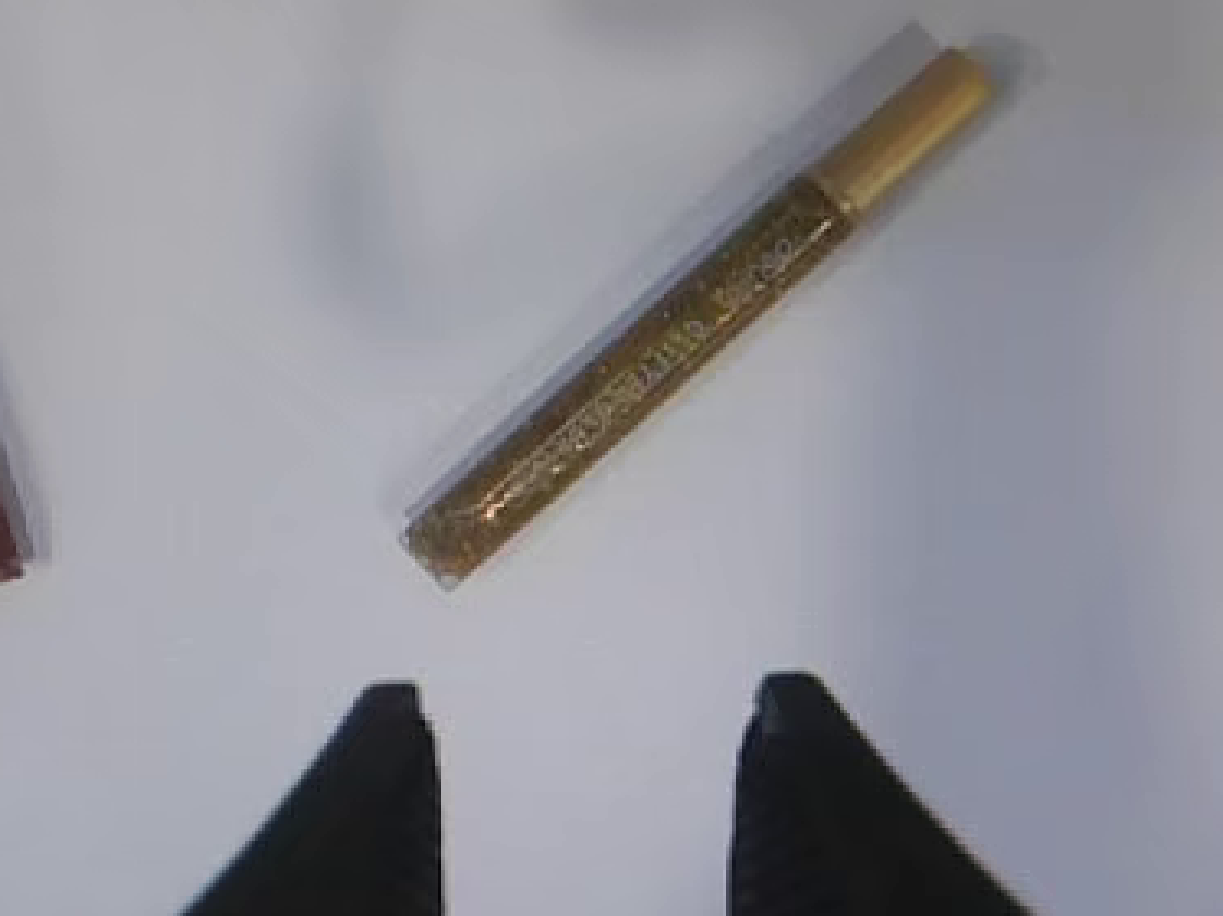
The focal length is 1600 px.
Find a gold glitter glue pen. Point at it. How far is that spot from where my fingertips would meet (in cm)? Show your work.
Where the fingertips would meet: pixel (577, 727), depth: about 12.1 cm
Gold glitter glue pen: pixel (770, 253), depth: about 27.7 cm
Ahead = object depth - fingertip depth = 27.7 - 12.1 = 15.6 cm
Right of the fingertips: about 3.2 cm
Down from the fingertips: about -4.9 cm
Straight-line distance = sqrt(ahead^2 + right^2 + down^2) = sqrt(15.6^2 + 3.2^2 + (-4.9)^2) = 16.7 cm
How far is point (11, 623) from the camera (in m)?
0.309
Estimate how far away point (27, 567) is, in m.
0.306
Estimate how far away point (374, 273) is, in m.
0.292
